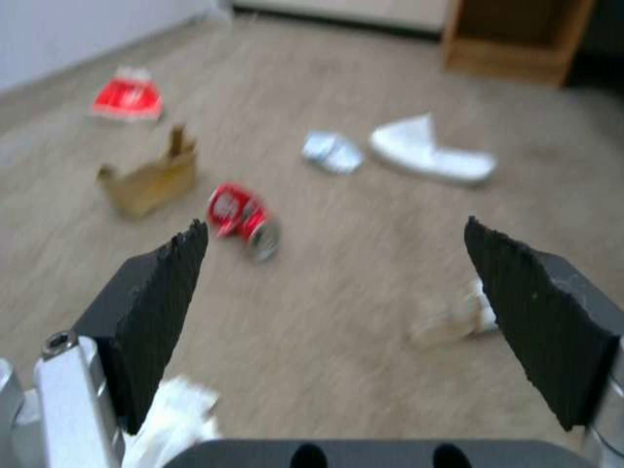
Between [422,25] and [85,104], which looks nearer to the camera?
[85,104]

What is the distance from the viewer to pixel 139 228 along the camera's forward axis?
21.22 inches

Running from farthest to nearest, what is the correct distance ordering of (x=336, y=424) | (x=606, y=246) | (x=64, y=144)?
(x=64, y=144) → (x=606, y=246) → (x=336, y=424)

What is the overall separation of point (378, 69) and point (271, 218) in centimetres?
85.8

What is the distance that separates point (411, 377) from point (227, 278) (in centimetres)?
27.4

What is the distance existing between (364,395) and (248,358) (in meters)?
0.145

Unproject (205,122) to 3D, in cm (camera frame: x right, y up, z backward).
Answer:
(-27.5, 21.7, -81.5)

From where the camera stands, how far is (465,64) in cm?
116.8

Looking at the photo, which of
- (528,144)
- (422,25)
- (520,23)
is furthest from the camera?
(422,25)

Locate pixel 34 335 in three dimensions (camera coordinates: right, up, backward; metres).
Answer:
(-0.350, -0.095, -0.397)

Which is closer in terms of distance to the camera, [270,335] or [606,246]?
[270,335]

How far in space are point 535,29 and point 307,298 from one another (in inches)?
53.89

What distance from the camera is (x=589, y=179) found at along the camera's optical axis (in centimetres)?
71.2

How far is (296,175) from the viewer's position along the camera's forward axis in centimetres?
66.9

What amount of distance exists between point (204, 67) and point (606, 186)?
114.7 centimetres

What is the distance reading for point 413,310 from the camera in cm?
45.3

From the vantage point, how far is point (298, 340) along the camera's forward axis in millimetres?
411

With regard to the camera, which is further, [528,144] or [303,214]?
[528,144]

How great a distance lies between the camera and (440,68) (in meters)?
1.192

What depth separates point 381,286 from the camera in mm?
479

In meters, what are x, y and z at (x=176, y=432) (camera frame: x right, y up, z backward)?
(-0.135, -0.148, -0.315)

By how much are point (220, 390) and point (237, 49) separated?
3.697ft

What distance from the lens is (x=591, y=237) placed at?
57.7cm
